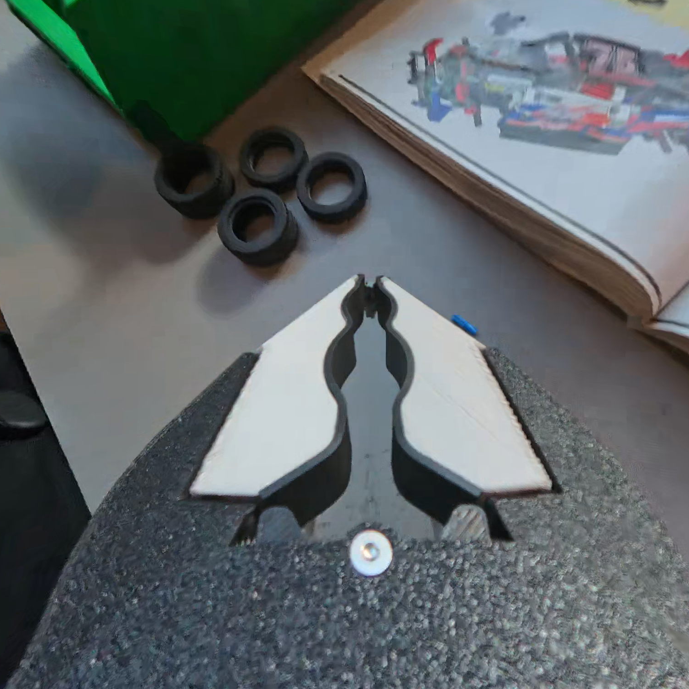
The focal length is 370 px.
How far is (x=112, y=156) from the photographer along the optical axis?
266 mm

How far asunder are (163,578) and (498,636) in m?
0.045

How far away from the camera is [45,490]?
22.3 centimetres

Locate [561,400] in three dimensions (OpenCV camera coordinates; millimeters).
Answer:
(115, 28, 186)

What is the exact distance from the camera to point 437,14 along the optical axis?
0.726 ft

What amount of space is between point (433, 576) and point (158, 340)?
0.740 feet

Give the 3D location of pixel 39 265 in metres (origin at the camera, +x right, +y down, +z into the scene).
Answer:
(-0.202, -0.056, 0.262)

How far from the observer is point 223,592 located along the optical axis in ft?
0.170

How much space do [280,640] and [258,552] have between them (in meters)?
0.011

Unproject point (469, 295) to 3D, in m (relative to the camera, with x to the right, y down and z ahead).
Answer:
(0.073, -0.030, 0.203)

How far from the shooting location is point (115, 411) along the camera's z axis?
0.234m

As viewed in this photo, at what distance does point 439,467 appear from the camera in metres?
0.068

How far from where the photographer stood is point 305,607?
0.050 meters

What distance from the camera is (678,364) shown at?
0.177m

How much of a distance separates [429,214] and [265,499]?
0.195 m

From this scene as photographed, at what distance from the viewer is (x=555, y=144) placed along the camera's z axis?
0.573 ft
